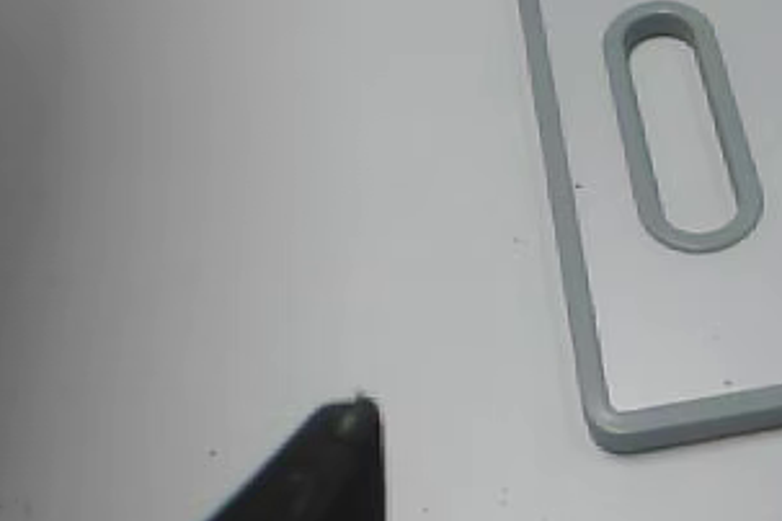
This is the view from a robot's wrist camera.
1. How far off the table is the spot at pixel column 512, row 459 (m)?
0.000 m
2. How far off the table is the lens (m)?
0.329 m
